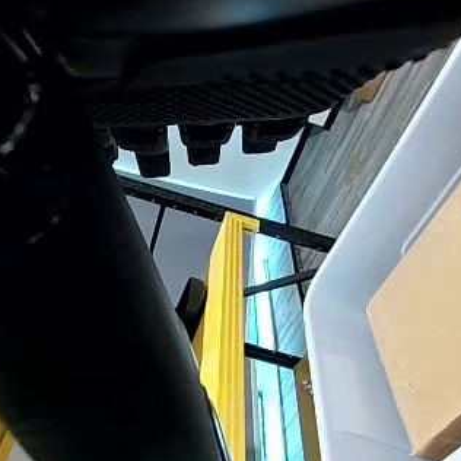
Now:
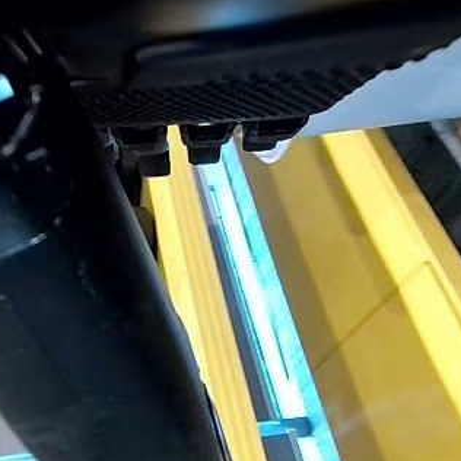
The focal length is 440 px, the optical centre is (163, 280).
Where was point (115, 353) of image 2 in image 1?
on the gripper
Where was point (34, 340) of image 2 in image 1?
on the gripper
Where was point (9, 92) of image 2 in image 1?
moved
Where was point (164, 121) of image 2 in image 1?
on the gripper
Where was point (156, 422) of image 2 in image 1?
on the gripper
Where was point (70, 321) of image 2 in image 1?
on the gripper
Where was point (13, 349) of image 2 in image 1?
on the gripper
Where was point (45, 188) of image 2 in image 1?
on the gripper
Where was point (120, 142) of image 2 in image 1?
on the gripper
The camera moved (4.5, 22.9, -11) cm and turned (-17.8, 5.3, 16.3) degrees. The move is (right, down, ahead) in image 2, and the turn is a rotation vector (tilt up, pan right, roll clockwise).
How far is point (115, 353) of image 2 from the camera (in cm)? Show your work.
Same point in image 1: it moves with the camera, so can't triangulate
Depth ~ 7.3 cm
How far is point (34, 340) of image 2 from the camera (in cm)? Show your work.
Same point in image 1: it moves with the camera, so can't triangulate
Depth ~ 6.8 cm
